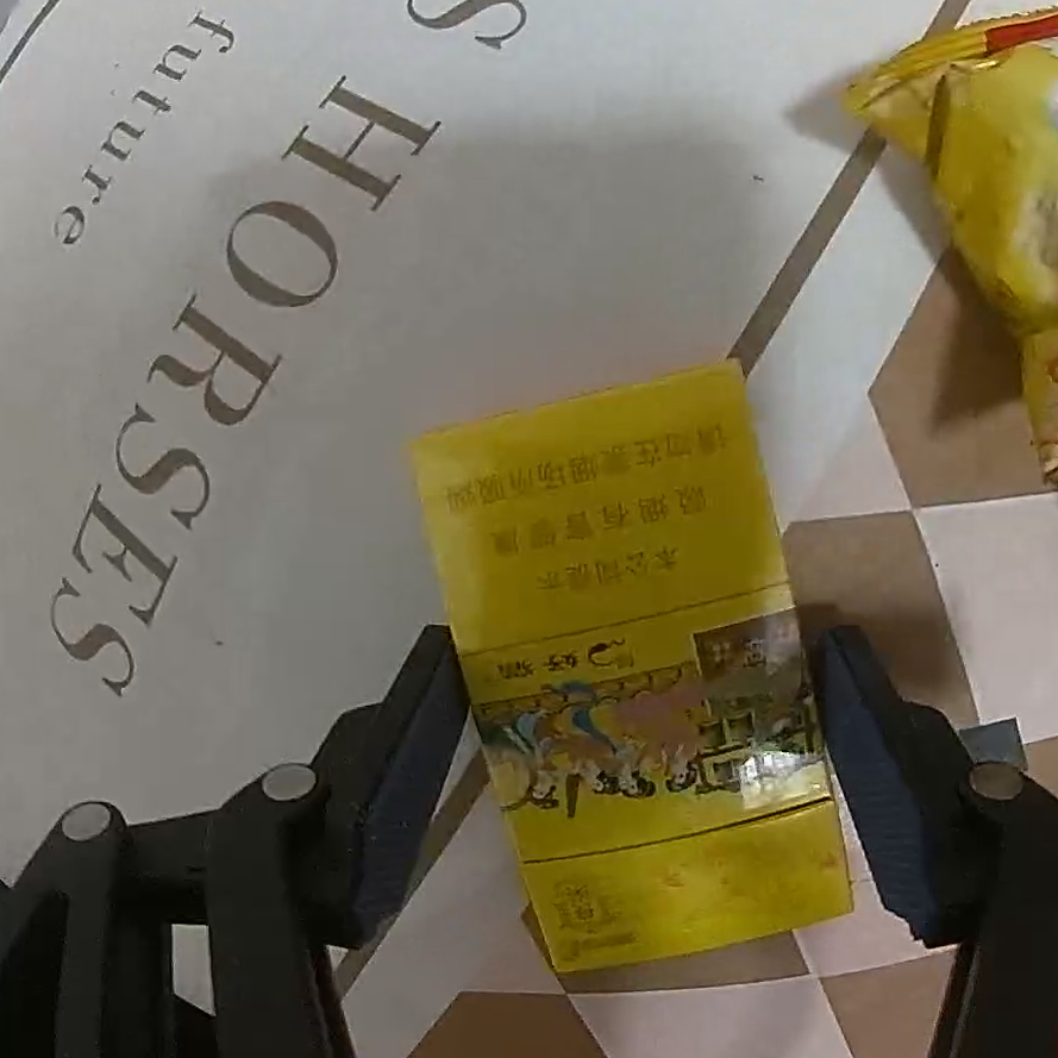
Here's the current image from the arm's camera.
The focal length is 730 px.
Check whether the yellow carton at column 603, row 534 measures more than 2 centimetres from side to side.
yes
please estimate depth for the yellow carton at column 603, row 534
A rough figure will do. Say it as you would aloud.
ten centimetres
